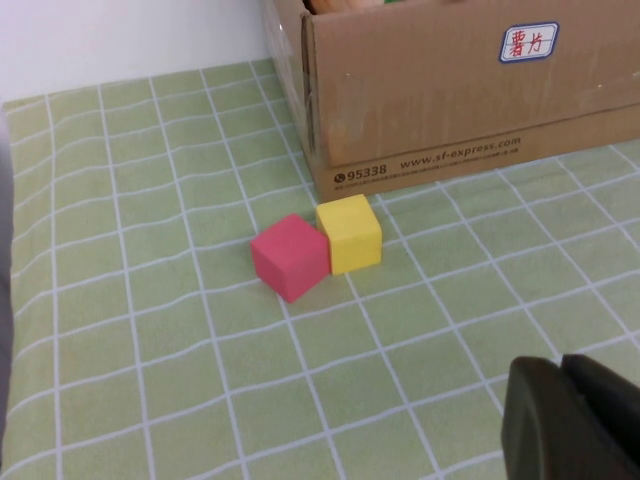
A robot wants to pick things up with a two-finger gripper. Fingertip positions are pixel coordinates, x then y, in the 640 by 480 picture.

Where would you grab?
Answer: [[242, 263], [316, 300]]

